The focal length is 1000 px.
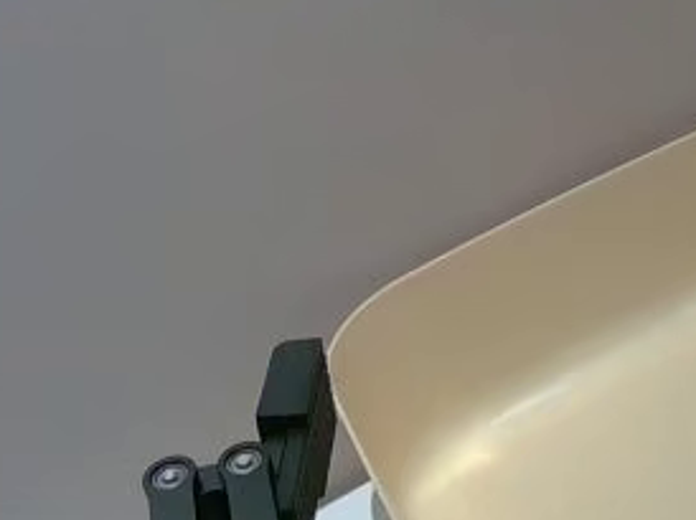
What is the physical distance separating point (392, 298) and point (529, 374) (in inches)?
3.11

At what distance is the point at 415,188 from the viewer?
0.435m

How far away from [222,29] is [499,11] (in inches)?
4.73

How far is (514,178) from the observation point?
0.451 meters

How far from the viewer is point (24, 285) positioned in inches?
15.13

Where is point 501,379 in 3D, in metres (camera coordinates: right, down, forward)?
(0.067, 0.051, 0.433)

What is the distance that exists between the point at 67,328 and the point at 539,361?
0.192 meters

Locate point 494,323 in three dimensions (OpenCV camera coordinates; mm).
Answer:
(62, 26, 421)

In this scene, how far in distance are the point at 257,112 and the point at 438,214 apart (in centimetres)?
9.6

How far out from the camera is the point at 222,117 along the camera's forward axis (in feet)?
1.284

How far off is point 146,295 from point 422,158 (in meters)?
0.126

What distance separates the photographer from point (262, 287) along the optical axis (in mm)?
423

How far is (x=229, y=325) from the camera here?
42.3 centimetres

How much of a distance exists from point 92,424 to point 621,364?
0.224m

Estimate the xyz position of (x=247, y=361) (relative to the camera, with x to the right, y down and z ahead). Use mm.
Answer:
(-40, 41, 432)

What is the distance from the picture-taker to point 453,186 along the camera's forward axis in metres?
0.441

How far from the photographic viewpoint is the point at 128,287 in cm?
40.0

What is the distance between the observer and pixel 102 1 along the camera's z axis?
14.02 inches
